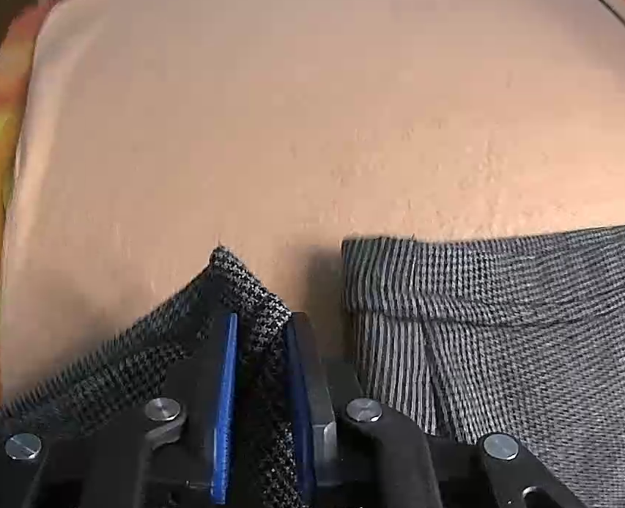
Q1. Give the depth of point column 52, row 240 relative to the camera. Use inches. Just the number.
A1. 6.9

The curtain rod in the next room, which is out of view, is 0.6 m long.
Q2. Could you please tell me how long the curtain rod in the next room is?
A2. The curtain rod is 0.6 m long.

Q3. Next, the distance between the peach sheet at column 322, row 105 and the point at column 578, row 341. Use inches. Just the number.
A3. 6.3

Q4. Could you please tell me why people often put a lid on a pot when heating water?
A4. A lid keeps the heat in, so the water boils faster.

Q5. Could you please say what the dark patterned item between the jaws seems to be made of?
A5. Woven or knitted fabric

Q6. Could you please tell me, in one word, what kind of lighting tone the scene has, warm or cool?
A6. Warm

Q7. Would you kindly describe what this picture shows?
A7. A black gripper with blue inner pads is holding part of a dark patterned cloth, with more of the grey patterned cloth lying to the right on a smooth peach-coloured surface.

